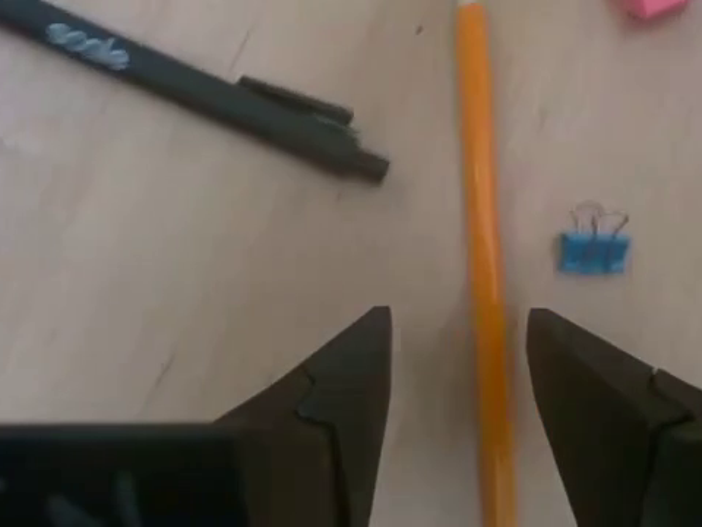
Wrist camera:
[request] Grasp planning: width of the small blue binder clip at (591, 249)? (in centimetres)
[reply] 1.8cm
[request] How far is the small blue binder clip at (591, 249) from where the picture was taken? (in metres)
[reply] 0.112m
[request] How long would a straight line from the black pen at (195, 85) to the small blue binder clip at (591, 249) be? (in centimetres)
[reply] 9.8cm
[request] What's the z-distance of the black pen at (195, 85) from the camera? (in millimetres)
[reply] 105mm
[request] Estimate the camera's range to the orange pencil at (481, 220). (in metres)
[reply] 0.109m
